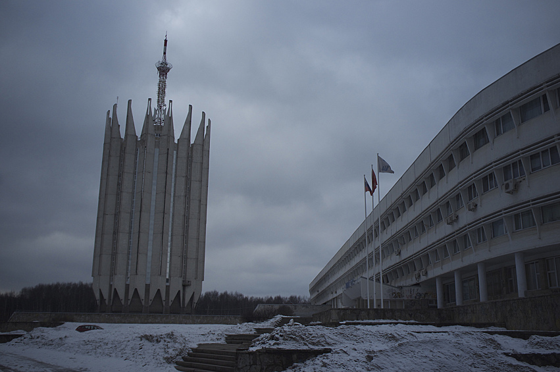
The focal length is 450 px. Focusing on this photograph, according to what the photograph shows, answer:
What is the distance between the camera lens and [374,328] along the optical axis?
14.3m

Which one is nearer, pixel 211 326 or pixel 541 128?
pixel 541 128

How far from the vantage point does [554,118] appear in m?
20.0

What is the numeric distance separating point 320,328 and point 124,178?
48718 mm

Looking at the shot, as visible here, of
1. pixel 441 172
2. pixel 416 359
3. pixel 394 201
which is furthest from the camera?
pixel 394 201

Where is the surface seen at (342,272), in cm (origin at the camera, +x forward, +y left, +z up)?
(6694, -937, -1293)

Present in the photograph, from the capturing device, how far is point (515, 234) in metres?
22.2

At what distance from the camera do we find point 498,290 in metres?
24.8

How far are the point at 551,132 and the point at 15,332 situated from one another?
34.1m

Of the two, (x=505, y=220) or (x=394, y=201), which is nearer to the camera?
(x=505, y=220)

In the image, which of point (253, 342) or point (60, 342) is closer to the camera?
point (253, 342)

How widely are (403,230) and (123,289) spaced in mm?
34719

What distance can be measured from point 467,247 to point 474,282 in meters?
2.76

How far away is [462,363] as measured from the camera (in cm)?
1062

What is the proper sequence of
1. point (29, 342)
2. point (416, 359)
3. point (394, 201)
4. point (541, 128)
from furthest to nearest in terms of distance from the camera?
point (394, 201) > point (29, 342) > point (541, 128) > point (416, 359)

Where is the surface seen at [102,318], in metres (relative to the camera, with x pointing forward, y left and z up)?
(42.19, 16.73, -12.50)

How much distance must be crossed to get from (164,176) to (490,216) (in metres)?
43.4

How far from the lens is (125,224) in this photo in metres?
56.1

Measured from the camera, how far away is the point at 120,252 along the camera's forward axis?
181 ft

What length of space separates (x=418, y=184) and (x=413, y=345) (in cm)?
2506

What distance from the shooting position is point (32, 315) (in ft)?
143

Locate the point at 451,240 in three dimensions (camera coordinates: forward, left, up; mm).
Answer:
(29000, -11157, -3548)

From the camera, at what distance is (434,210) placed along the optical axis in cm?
3197
